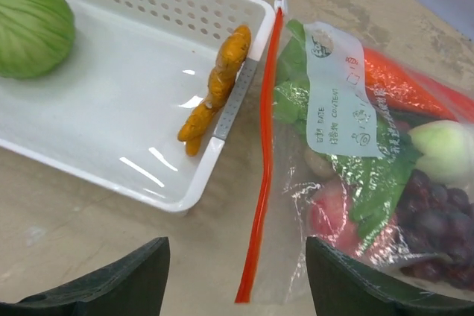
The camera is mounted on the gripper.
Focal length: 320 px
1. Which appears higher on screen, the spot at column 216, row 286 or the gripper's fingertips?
In the image, the gripper's fingertips appear higher than the spot at column 216, row 286.
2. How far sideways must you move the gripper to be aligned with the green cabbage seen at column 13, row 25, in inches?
7.4 in left, approximately.
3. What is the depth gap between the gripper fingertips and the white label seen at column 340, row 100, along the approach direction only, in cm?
That'd be 13.4 cm.
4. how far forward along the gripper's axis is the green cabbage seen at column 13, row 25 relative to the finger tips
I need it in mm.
The green cabbage seen at column 13, row 25: 197 mm.
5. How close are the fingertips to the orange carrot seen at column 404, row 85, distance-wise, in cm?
It measures 21.6 cm.
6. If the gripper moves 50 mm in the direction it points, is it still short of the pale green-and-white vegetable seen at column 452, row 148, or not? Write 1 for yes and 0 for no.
1
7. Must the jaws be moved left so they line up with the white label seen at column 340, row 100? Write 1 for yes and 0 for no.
0
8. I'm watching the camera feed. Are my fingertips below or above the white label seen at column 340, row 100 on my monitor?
The fingertips appear below the white label seen at column 340, row 100 in the frame.
